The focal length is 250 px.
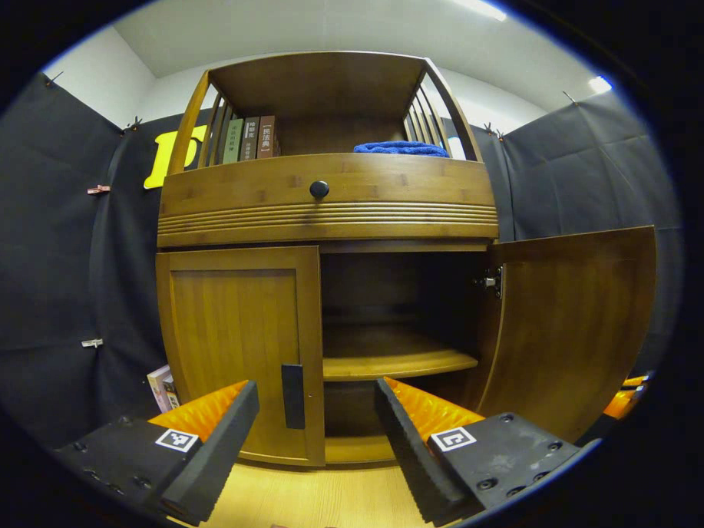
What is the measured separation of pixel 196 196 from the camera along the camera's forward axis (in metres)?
0.330

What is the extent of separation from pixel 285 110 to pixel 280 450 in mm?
1063

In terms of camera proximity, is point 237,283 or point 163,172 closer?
point 237,283

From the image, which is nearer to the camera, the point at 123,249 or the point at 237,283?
the point at 237,283

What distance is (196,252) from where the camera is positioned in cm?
32.6

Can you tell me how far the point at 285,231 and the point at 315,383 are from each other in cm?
27.0

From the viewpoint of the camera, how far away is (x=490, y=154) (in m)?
0.991

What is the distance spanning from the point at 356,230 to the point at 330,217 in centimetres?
4.2

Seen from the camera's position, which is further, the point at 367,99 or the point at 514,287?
the point at 367,99

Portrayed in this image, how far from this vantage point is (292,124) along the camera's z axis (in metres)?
0.716

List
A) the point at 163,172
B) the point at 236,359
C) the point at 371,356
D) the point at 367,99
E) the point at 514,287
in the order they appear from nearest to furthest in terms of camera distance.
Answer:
the point at 514,287 → the point at 236,359 → the point at 371,356 → the point at 367,99 → the point at 163,172

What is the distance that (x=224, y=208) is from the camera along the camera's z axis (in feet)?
1.092

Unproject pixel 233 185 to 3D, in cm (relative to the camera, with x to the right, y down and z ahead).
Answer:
(-18.3, -14.3, 33.6)

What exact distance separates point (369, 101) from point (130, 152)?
1.050m

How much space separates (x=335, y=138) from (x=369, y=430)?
1.000 meters

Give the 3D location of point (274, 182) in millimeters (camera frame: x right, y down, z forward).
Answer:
(-114, -142, 340)

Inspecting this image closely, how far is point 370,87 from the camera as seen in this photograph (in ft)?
1.802

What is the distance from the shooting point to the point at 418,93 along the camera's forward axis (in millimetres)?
542

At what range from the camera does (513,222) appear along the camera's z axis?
99.7cm

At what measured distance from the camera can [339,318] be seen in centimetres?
68.3

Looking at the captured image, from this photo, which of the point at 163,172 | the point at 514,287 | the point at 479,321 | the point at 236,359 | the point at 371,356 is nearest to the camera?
the point at 514,287

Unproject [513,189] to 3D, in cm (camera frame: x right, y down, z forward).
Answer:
(85.3, -42.8, 101.2)

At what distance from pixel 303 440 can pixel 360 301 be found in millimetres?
445
